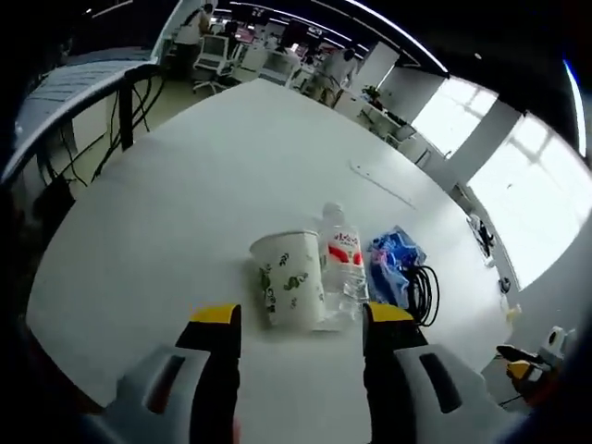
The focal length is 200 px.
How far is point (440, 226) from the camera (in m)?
0.621
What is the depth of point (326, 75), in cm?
208.4
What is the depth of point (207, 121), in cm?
35.2
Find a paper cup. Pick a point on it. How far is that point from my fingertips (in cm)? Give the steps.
Where the fingertips would meet: at (298, 295), depth ≈ 12.4 cm
Paper cup: at (287, 256), depth ≈ 16.8 cm
Forward = object depth - fingertip depth = 16.8 - 12.4 = 4.4 cm
Right of the fingertips ≈ -1.0 cm
Down from the fingertips ≈ -1.9 cm
Total distance = √(forward² + right² + down²) = √(4.4² + (-1.0)² + (-1.9)²) = 4.9 cm
